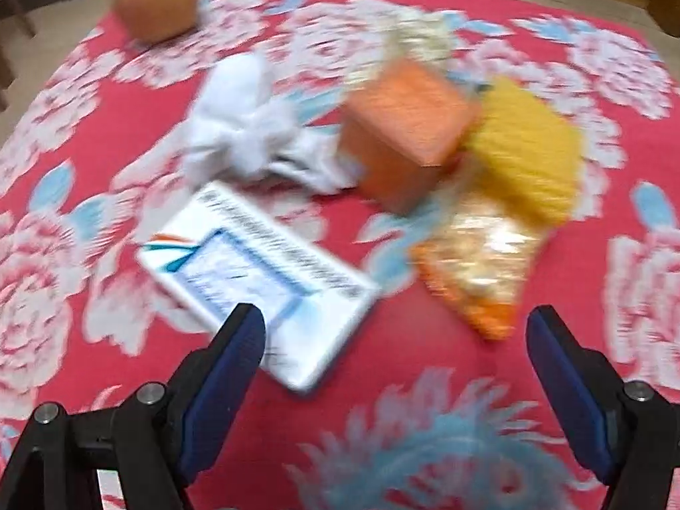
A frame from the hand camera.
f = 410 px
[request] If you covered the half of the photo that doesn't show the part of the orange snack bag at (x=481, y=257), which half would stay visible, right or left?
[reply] right
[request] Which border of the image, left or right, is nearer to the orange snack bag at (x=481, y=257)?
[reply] right
